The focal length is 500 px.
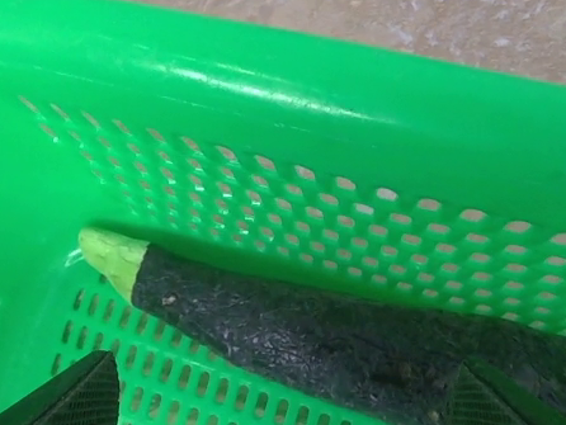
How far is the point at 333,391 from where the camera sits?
0.423 ft

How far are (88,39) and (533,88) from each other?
2.69 inches

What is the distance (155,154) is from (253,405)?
9.2 centimetres

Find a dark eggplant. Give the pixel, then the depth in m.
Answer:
(386,349), 0.123 m

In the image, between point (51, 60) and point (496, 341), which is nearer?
point (51, 60)

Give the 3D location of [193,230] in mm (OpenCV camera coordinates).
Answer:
(-27, 5, 150)

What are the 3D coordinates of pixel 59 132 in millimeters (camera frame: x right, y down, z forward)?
(-51, -18, 112)

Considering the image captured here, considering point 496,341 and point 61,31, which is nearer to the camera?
point 61,31

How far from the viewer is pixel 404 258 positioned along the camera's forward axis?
0.378ft

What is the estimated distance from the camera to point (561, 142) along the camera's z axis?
6.7cm

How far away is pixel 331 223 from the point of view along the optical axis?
111mm

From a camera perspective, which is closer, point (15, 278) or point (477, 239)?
point (477, 239)

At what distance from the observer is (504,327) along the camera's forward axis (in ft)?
0.40

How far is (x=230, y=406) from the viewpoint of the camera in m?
0.16

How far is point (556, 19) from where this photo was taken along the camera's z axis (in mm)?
166

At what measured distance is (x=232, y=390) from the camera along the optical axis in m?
0.16
